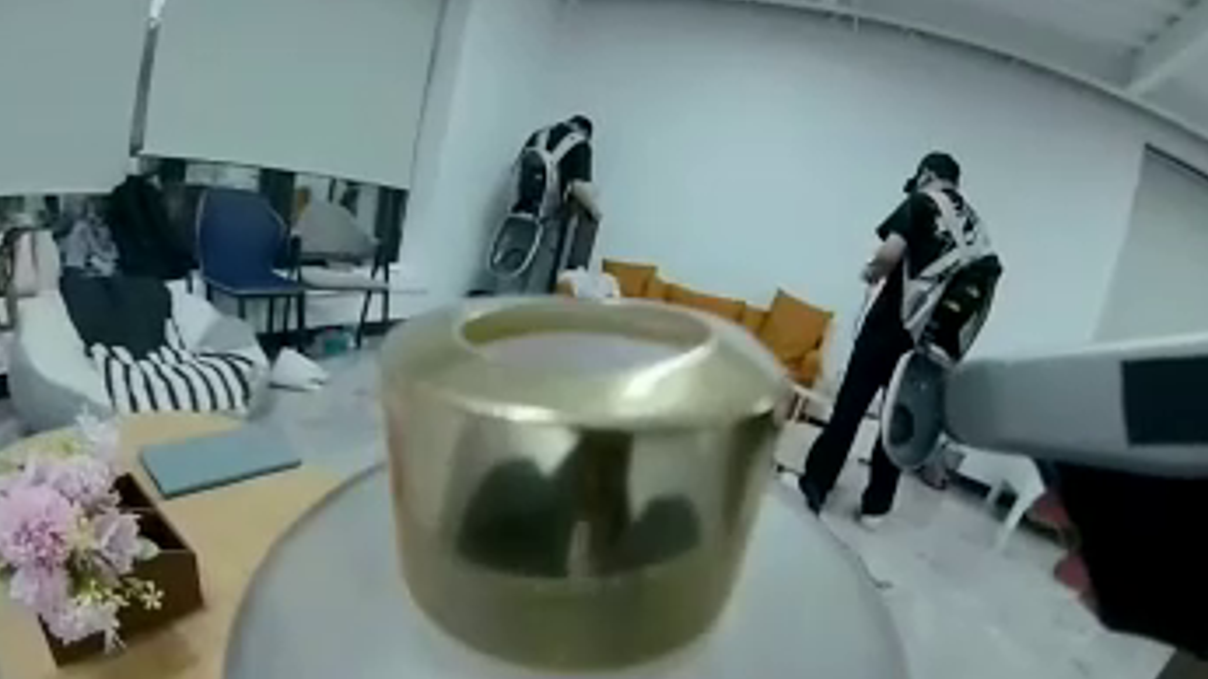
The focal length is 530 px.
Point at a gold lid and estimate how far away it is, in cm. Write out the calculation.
Position in the image: (572, 463)
Endpoints: (393, 484), (768, 484)
Size in pixels = 768 - 393 = 375 px
True size: about 5.2 cm
Depth = focal length * true size / size in pixels = 530 * 5.2 / 375 = 7.3 cm
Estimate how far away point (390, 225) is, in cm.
323.0
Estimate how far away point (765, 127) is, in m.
2.887
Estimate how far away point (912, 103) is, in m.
2.437
